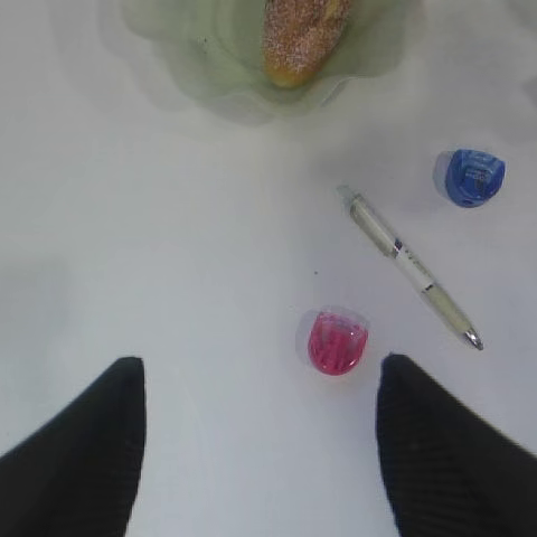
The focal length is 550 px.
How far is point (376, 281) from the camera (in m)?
0.403
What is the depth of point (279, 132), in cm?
43.2
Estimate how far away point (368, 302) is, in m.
0.400
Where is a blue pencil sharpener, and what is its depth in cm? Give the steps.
Position in the image: (476, 172)
Edges: (468, 207), (480, 151)
Apparent span = √((480 − 468)² + (207 − 151)²) = 57 px
True span ≈ 4.1 cm
Depth = focal length × true span / apparent span = 550 × 4.1 / 57 = 39.6 cm
